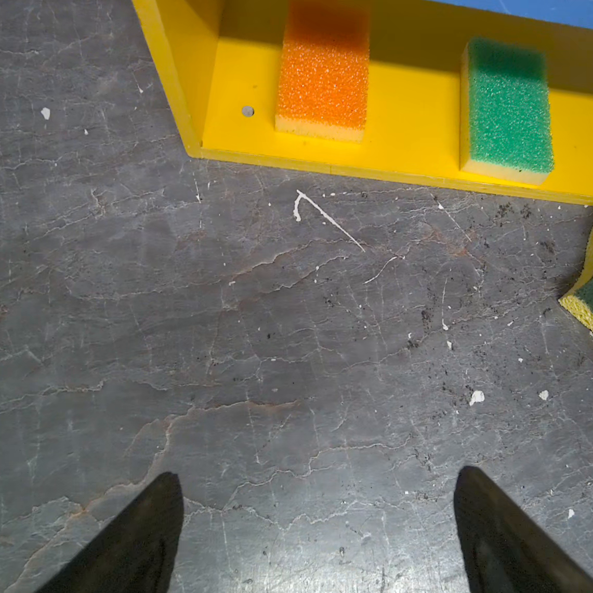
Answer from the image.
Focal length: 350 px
(1) To close the horizontal gap between the bright green sponge at (505, 141) and the gripper by moving only the bright green sponge at (505, 141), should it be shifted right or left?
Solution: Left.
(2) Imagine looking back at the camera from the far side of the scene. Would the bright green sponge at (505, 141) be on your left or right compared to the orange sponge at (326, 40)?
Solution: Left.
